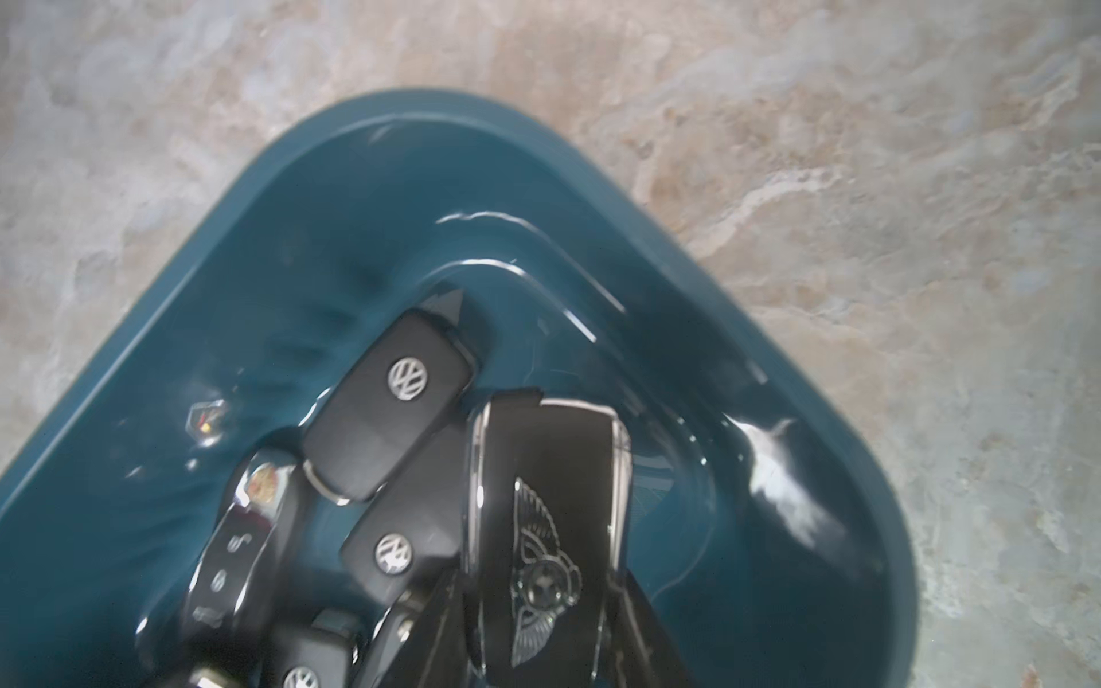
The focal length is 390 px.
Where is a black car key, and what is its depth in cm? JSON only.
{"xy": [548, 448], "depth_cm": 8.6}
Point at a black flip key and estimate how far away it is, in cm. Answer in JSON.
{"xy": [407, 380], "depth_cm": 12.9}
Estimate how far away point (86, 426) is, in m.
0.088
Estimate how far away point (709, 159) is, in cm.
14.0
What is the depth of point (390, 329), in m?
0.131
